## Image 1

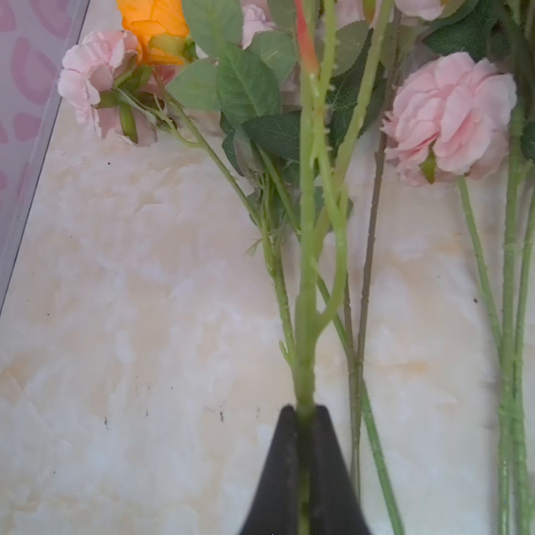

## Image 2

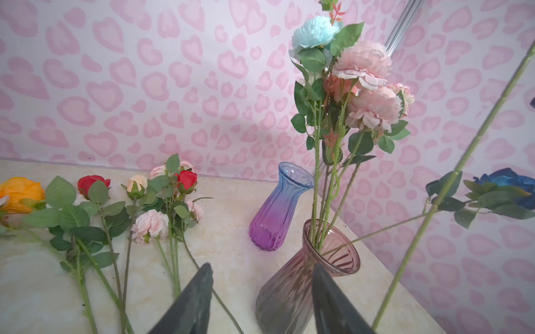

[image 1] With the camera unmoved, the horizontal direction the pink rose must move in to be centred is left.
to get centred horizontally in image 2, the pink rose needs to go right.
